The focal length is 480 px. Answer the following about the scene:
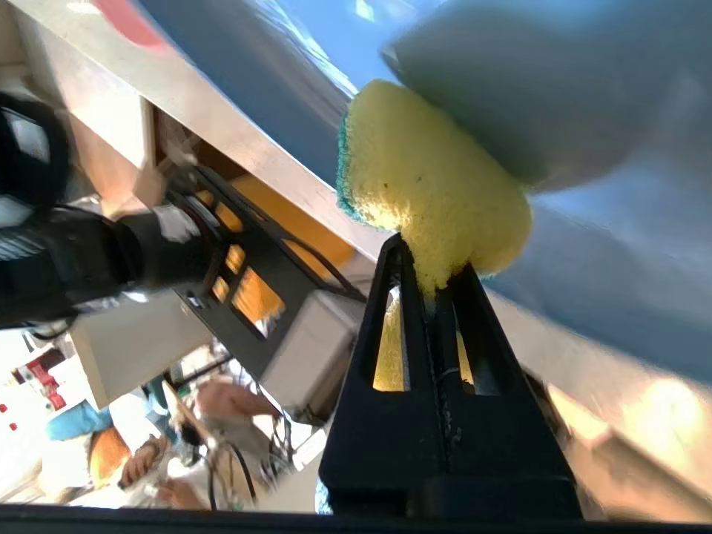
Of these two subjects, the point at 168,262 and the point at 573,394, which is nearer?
the point at 573,394

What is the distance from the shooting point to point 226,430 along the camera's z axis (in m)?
1.868

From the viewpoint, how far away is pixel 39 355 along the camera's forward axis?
1432mm

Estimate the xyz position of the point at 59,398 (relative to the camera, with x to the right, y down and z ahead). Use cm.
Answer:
(-86.6, 38.6, 143.0)

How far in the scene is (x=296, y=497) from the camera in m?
0.266

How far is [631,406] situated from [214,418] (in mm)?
1878

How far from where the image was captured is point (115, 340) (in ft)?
4.810

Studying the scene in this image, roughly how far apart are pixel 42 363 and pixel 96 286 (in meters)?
1.262

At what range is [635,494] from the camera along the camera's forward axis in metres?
1.076

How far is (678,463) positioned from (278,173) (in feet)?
1.041

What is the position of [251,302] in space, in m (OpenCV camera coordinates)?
(-0.106, 0.037, 0.494)

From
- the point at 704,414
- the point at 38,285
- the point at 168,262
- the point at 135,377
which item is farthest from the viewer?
the point at 135,377

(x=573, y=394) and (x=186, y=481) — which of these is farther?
(x=186, y=481)

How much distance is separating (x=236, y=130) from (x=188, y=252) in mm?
140

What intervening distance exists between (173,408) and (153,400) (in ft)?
0.463

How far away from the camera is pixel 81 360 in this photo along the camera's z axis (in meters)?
1.385

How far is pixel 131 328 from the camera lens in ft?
4.975

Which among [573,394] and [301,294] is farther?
[301,294]

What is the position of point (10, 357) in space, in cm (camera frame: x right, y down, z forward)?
(-99.6, 26.3, 141.8)

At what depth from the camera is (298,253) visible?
0.452 meters

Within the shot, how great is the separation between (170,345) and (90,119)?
1.221 m

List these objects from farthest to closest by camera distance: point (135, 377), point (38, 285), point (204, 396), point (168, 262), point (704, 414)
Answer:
1. point (204, 396)
2. point (135, 377)
3. point (168, 262)
4. point (38, 285)
5. point (704, 414)

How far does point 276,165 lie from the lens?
1.216 ft
